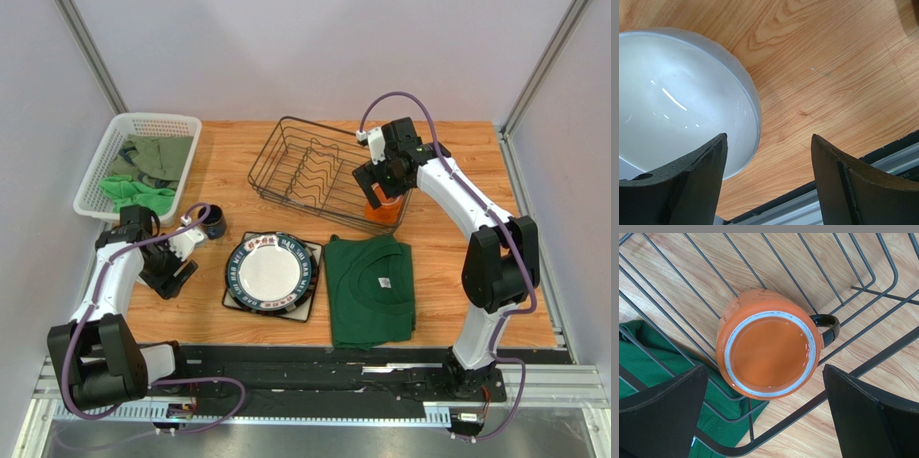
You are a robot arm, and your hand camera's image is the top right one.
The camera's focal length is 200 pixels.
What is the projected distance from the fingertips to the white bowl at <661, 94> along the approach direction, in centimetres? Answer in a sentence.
In the gripper's forward direction, the gap from the tips to the white bowl at <661, 94> measures 4.3cm.

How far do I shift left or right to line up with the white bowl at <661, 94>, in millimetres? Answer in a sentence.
Relative to the jaws, the side-to-side position of the white bowl at <661, 94> is 93mm left.

